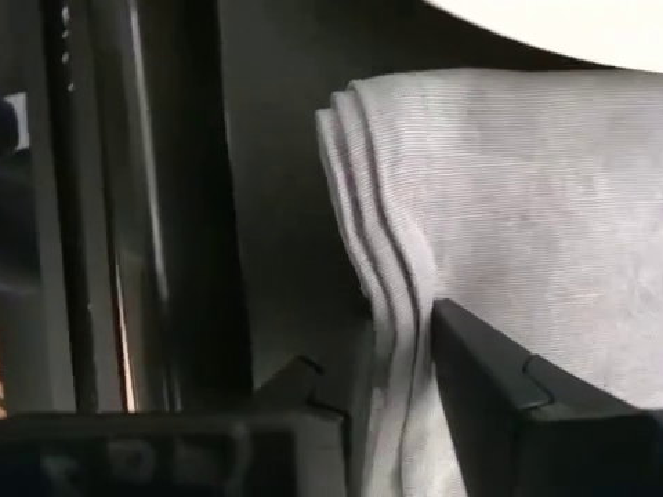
1. In terms of distance from the camera, does the grey napkin located at (593, 249) exceed the spot at (474, 381)? Answer yes or no.
yes
2. How far into the scene is the spot at (522, 123), counting from the camera (inches)?
The distance from the camera to the spot at (522, 123) comes out to 4.1 in.
3. Is the spot at (495, 133) less than 5.5 in away from where the picture was taken? Answer yes or no.
yes
4. Which has the larger distance to the camera, the spot at (412, 261) or the spot at (283, 380)?
In this photo, of the spot at (412, 261) and the spot at (283, 380), the more distant one is the spot at (412, 261).
5. How far away does the spot at (470, 278) sit from the point where this was shot (inches)?
The camera sees the spot at (470, 278) at a depth of 4.2 in.
6. Distance of the spot at (194, 112) from the lens (inches)?
The estimated depth of the spot at (194, 112) from the camera is 4.4 in.
